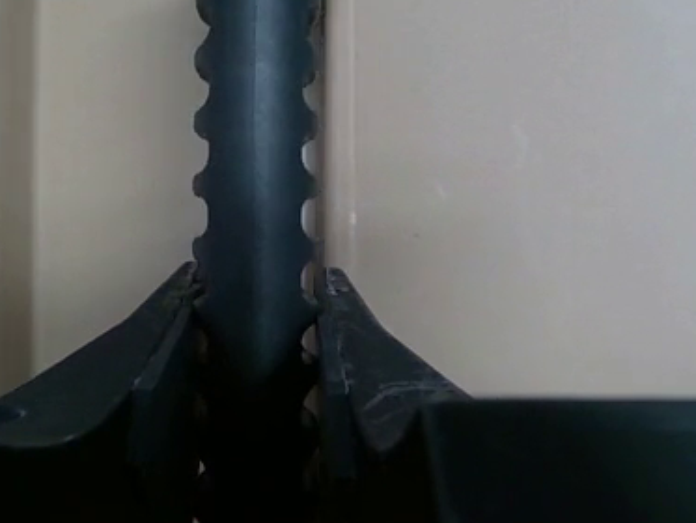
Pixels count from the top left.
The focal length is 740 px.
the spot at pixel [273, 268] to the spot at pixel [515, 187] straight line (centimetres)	7.0
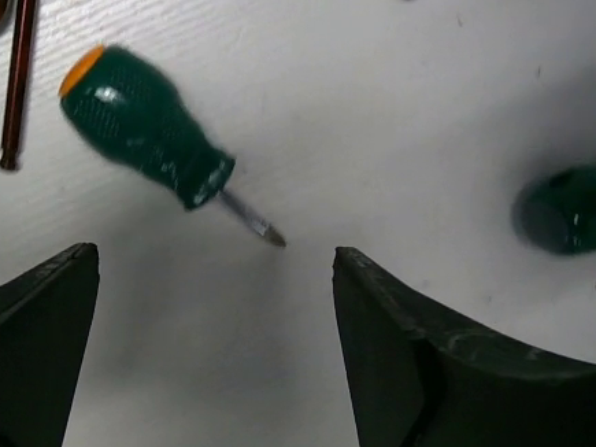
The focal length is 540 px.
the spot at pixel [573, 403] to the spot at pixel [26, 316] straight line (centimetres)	8.7
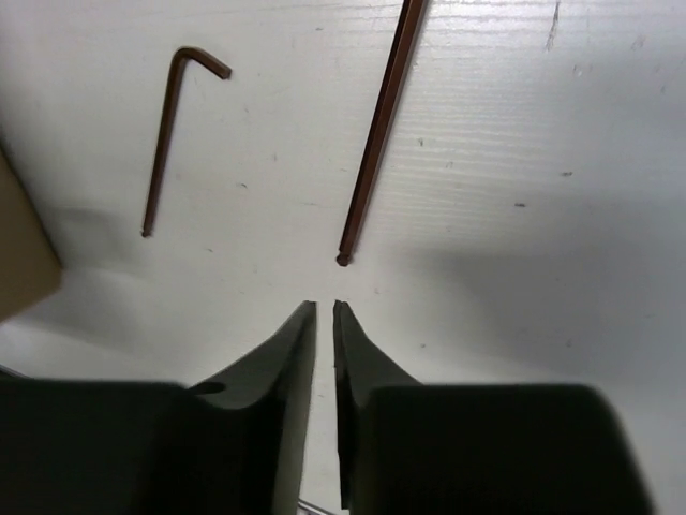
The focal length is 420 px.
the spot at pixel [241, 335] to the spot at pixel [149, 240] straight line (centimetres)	9.8
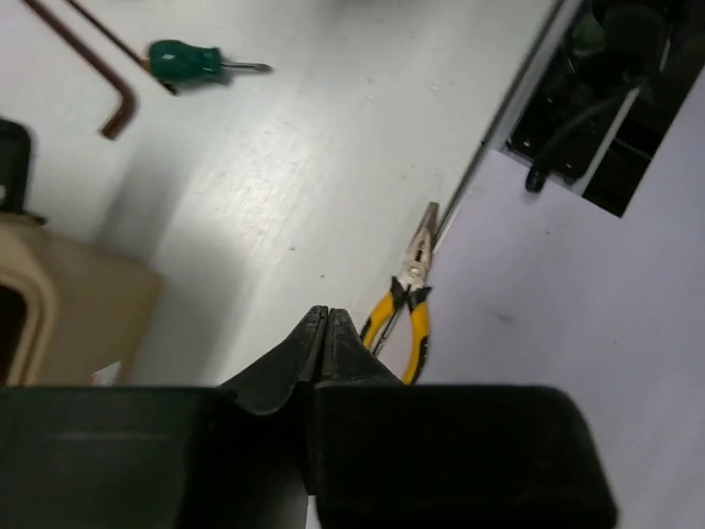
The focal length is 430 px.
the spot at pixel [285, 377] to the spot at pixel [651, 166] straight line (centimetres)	40.4
